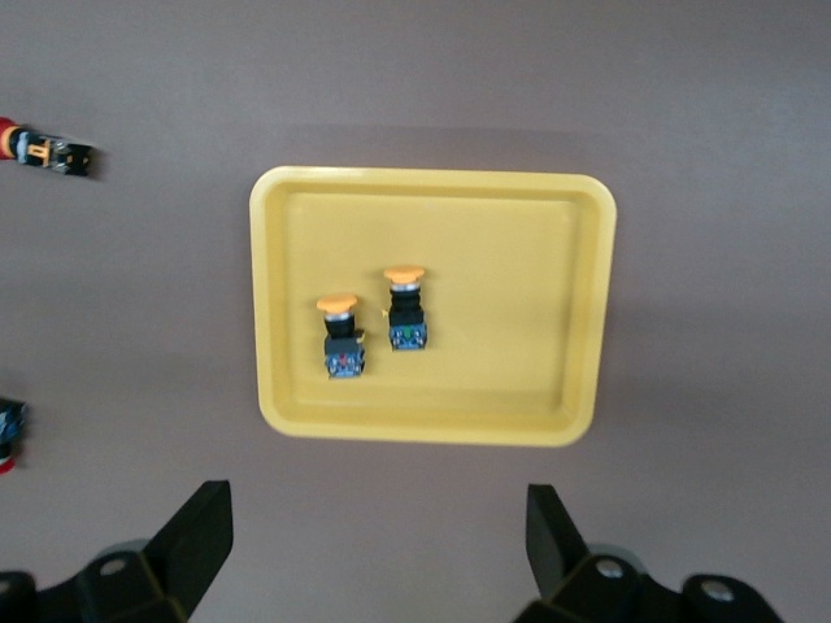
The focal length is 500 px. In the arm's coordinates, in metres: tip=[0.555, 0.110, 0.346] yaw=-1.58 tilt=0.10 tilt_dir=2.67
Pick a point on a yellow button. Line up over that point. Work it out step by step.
Yellow button: at (335, 304)
Where the gripper would land: (418, 307)
Error right in the picture ~ -0.081 m
Error up in the picture ~ 0.003 m
Picture right, in the arm's axes = (cos(yaw), sin(yaw)) = (cos(-1.58), sin(-1.58)) = (-0.009, -1.000)
Picture up, in the arm's axes = (-sin(yaw), cos(yaw)) = (1.000, -0.009)
Move = error right * picture right + error up * picture up = -0.081 * (-0.009, -1.000) + 0.003 * (1.000, -0.009) = (0.004, 0.081) m
Target = tip + move = (0.555, 0.110) + (0.004, 0.081) = (0.559, 0.191) m
Length of the move = sqrt(0.004**2 + 0.081**2) = 0.081 m
Already lined up (within 0.02 m)? 0.081 >= 0.02, so no
